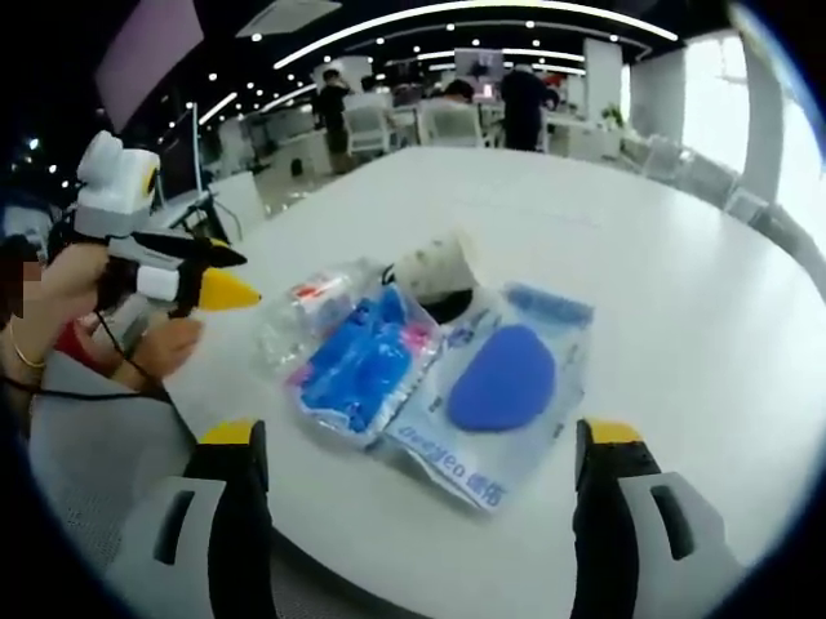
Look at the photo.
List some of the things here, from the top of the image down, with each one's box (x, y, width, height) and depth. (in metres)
- white office chair: [419, 101, 66, 46], 2.094 m
- green potted plant: [601, 104, 24, 26], 1.855 m
- white office chair: [343, 107, 49, 48], 2.417 m
- white paper cup: [392, 231, 86, 72], 0.258 m
- clear plastic bottle: [258, 259, 125, 114], 0.309 m
- light blue plastic packet: [385, 284, 209, 228], 0.162 m
- light blue plastic packet: [287, 285, 154, 162], 0.217 m
- blue silicone pad: [447, 325, 108, 107], 0.209 m

